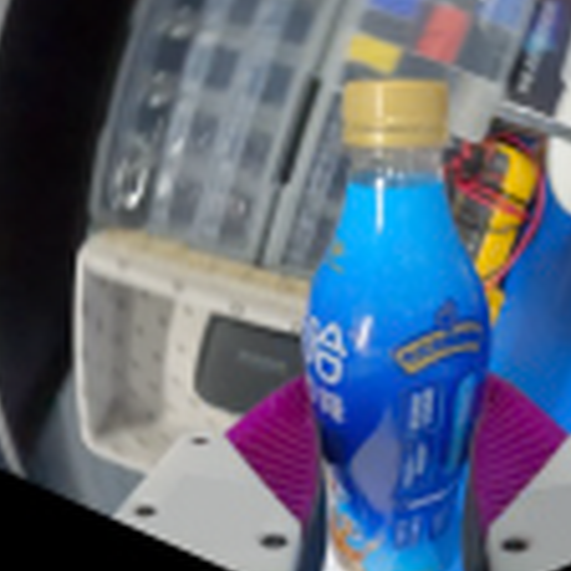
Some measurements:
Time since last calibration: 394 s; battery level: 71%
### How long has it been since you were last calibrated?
394 seconds

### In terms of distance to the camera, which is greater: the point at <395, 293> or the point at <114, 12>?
The point at <114, 12>.

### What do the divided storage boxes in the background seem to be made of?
They seem to be made of clear plastic.

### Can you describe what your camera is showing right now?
A bottle with a gold-coloured cap stands upright between two purple ribbed gripper fingers, with clear compartment boxes, a pale bin and a yellow object with red wires behind it.

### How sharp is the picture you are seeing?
Rather blurry and low-resolution.

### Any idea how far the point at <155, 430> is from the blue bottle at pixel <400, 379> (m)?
0.469 m.

